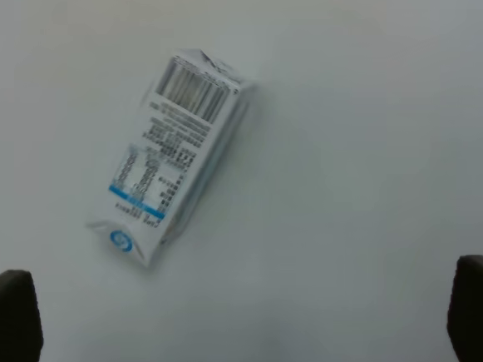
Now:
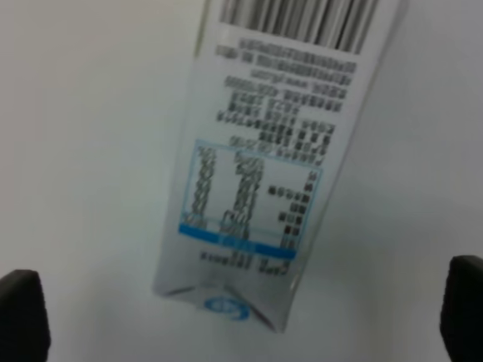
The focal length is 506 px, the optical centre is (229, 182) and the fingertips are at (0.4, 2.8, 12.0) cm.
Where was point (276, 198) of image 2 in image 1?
[161, 183]
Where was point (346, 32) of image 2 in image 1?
[208, 112]
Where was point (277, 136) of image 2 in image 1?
[169, 151]
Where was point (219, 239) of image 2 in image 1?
[128, 198]
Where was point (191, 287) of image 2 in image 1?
[106, 222]
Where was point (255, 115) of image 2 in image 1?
[161, 138]
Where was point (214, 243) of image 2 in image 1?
[124, 199]
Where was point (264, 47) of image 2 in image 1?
[171, 109]
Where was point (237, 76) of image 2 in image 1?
[157, 118]
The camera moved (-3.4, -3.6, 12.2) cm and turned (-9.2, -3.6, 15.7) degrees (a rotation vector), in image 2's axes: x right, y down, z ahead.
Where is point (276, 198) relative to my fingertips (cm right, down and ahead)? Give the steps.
In image 1: (161, 183)
Lens distortion: small
Corrected for the turn = (161, 183) rotated by (9.2, 3.6, -15.7) degrees = (184, 117)
Parallax in x = 184 − 276 = -92 px
Pixels from centre = 184 − 229 = -45 px
Depth = (focal length × move right − pixels from centre × move ahead) ÷ parallax = (506 × (-3.4) − (-45) × 12.2) ÷ (-92) = (-1720.4 − (-549)) ÷ (-92) = -1171.4 ÷ (-92) = 12.7 cm
Right of the camera = (x − centre x) × depth ÷ focal length = (276 − 229) × 12.7 ÷ 506 = 1.2 cm
Down from the camera = (y − centre y) × depth ÷ focal length = (198 − 182) × 12.7 ÷ 506 = 0.4 cm
Offset = (right, down, depth) − fingertips = (1.2, 0.4, 12.7) − (0.4, 2.8, 12.0) = (0.8, -2.4, 0.7) cm
Between the fingers? no
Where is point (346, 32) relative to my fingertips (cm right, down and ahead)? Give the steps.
In image 1: (208, 112)
Lens distortion: small
Corrected for the turn = (208, 112) rotated by (9.2, 3.6, -15.7) degrees = (209, 32)
Parallax in x = 209 − 346 = -137 px
Pixels from centre = 209 − 229 = -20 px
Depth = (focal length × move right − pixels from centre × move ahead) ÷ parallax = (506 × (-3.4) − (-20) × 12.2) ÷ (-137) = (-1720.4 − (-244)) ÷ (-137) = -1476.4 ÷ (-137) = 10.8 cm
Right of the camera = (x − centre x) × depth ÷ focal length = (346 − 229) × 10.8 ÷ 506 = 2.5 cm
Down from the camera = (y − centre y) × depth ÷ focal length = (32 − 182) × 10.8 ÷ 506 = -3.2 cm
Offset = (right, down, depth) − fingertips = (2.5, -3.2, 10.8) − (0.4, 2.8, 12.0) = (2.1, -6.0, -1.2) cm
Between the fingers? no
